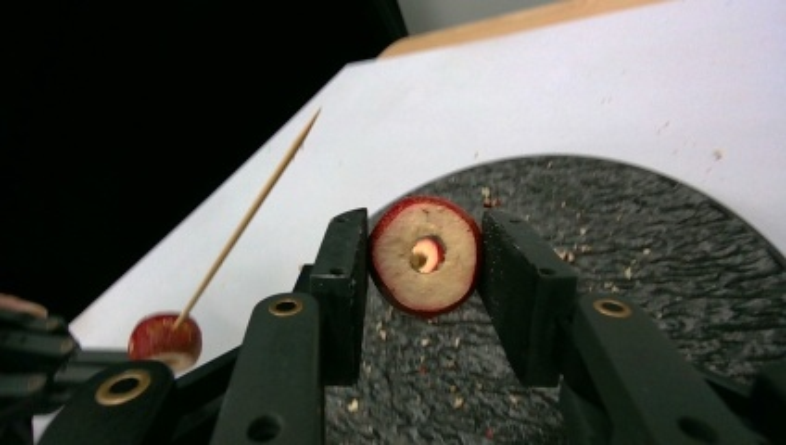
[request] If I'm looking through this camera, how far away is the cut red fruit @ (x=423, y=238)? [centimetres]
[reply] 9.8 cm
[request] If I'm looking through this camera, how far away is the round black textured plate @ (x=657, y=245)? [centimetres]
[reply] 14.9 cm
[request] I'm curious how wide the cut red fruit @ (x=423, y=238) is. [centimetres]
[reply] 2.6 cm
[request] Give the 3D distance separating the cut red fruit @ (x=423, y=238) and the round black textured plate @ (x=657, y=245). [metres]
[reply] 0.105 m
